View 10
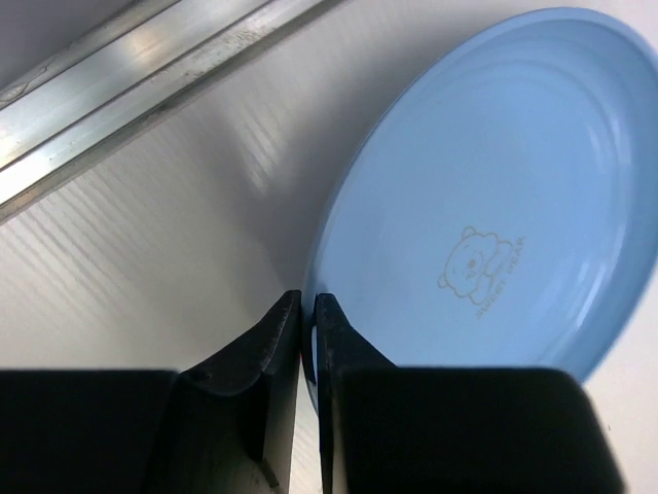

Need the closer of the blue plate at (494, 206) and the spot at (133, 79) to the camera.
spot at (133, 79)
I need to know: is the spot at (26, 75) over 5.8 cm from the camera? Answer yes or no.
yes
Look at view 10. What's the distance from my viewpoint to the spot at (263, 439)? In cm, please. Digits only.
7.7
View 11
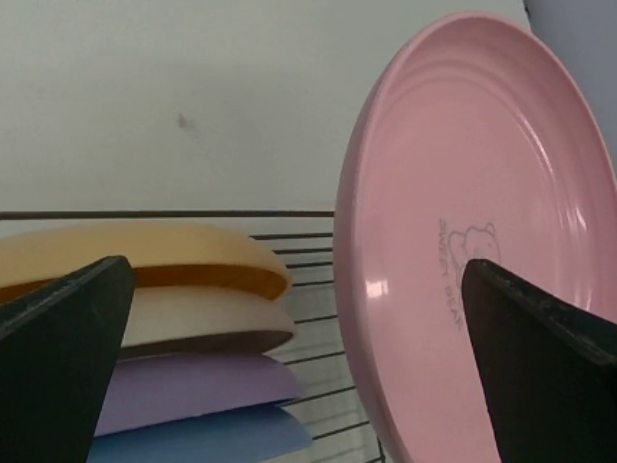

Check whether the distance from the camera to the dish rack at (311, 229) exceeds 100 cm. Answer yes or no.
no
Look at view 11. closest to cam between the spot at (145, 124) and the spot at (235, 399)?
spot at (235, 399)
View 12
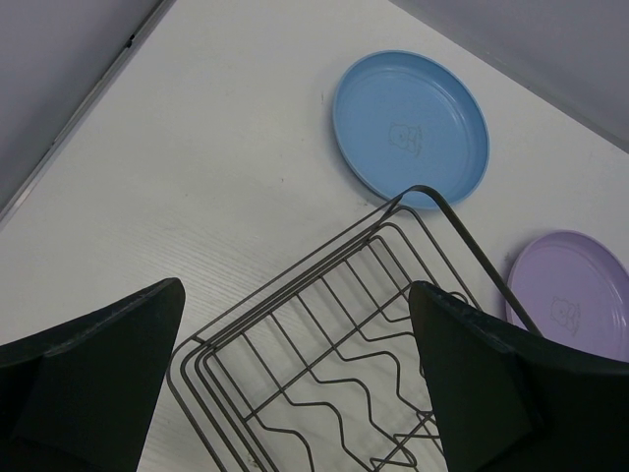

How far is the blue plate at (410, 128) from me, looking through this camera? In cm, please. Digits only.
46.0
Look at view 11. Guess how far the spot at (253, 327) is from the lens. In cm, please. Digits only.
23.7
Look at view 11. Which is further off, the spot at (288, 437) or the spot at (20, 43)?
spot at (20, 43)
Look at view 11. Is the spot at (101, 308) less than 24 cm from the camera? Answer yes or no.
yes
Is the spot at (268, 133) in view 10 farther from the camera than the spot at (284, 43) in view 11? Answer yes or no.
no
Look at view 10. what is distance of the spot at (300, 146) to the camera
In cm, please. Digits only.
15.5
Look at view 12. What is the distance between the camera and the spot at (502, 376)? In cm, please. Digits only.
7.9
